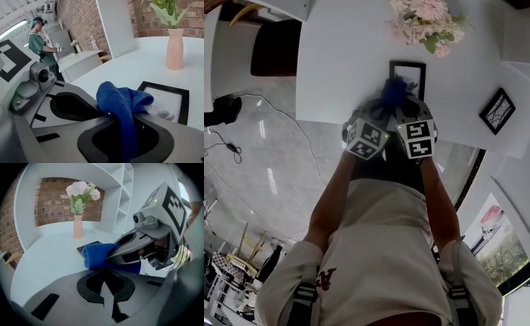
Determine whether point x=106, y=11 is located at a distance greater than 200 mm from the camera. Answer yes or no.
Yes.
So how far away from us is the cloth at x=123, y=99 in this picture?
100 mm.
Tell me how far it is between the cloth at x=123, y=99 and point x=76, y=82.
297 mm.
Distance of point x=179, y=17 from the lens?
82 mm.
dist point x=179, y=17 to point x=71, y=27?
2219 mm.
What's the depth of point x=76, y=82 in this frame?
360 mm.
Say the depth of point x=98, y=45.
1092 mm.
